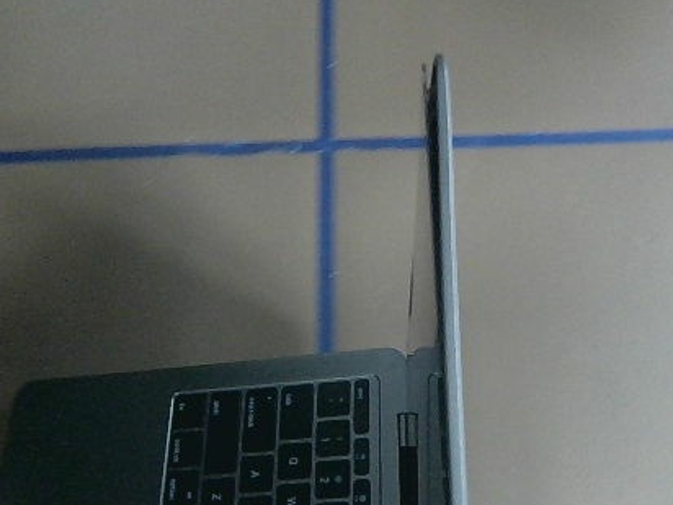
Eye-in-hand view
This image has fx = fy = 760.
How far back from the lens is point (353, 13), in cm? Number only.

53.5

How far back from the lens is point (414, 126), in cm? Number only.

48.7

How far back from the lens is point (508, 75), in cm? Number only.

50.5

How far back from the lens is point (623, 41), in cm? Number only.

51.5

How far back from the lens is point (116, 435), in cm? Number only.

38.3

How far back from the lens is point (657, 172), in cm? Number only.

46.2

